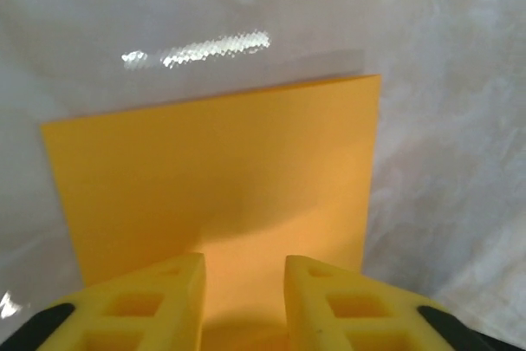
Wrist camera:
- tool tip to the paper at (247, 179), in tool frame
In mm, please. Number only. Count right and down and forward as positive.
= 0, -18, 17
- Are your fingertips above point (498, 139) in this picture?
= no
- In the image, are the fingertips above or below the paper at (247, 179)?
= below
